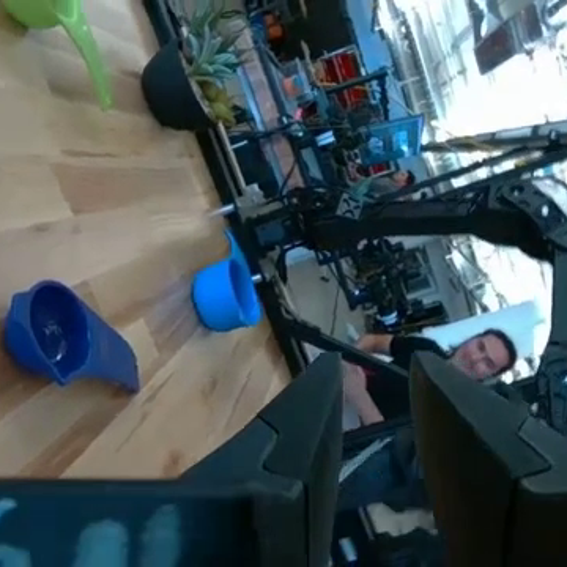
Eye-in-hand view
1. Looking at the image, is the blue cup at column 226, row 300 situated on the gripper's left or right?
Left
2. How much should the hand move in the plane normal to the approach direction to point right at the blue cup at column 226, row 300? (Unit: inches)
4.8 in to the left / 5.2 in down
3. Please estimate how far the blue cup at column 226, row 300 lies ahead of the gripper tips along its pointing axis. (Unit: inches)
About 15.1 in
